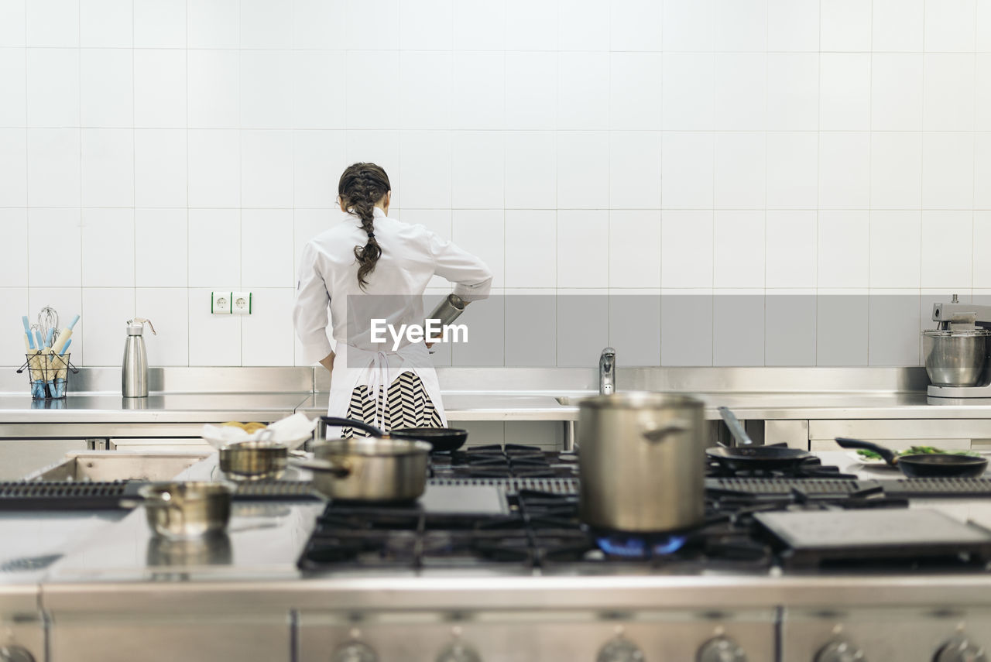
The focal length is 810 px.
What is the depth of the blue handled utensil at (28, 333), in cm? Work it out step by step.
Opposite edges: (23, 315), (30, 349)
True size ≈ 13.4 cm
Size in the image = √((30 - 23)² + (349 - 315)²) = 35 px
Depth = focal length × true size / size in the image = 810 × 13.4 / 35 = 310.1 cm
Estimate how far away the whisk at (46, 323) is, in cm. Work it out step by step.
Opposite edges: (44, 306), (56, 340)
True size ≈ 14.4 cm
Size in the image = √((56 - 44)² + (340 - 306)²) = 36 px
Depth = focal length × true size / size in the image = 810 × 14.4 / 36 = 324.0 cm
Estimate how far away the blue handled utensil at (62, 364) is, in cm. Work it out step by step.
Opposite edges: (67, 339), (60, 397)
True size ≈ 22.6 cm
Size in the image = √((67 - 60)² + (397 - 339)²) = 58 px
Depth = focal length × true size / size in the image = 810 × 22.6 / 58 = 315.6 cm
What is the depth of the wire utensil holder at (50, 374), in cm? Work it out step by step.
Opposite edges: (16, 371), (76, 371)
True size ≈ 23.1 cm
Size in the image = 76 - 16 = 60 px
Depth = focal length × true size / size in the image = 810 × 23.1 / 60 = 311.9 cm
